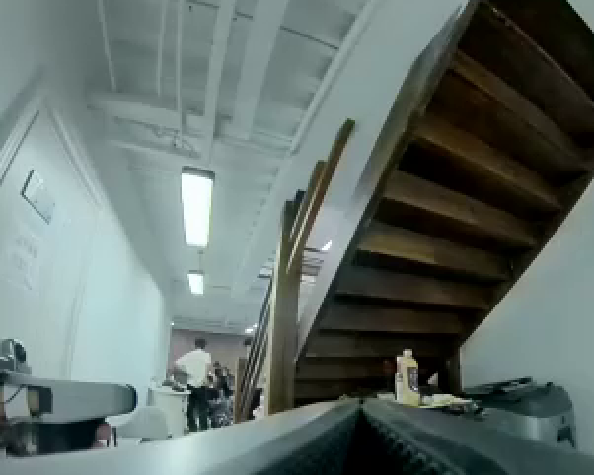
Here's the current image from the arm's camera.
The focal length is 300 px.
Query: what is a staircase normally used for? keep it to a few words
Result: walking between floors
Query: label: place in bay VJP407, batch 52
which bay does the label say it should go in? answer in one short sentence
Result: it should go in bay VJP407.
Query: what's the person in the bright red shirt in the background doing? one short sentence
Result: the person standing in the background is wearing a white shirt, not a bright red one.
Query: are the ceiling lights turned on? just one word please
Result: yes
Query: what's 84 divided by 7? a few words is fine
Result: it's 12
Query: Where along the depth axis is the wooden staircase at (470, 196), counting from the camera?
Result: 139 centimetres
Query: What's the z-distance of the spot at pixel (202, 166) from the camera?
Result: 190 centimetres
